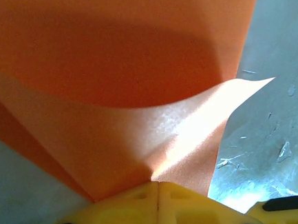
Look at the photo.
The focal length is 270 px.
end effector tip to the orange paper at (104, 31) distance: 6 cm.
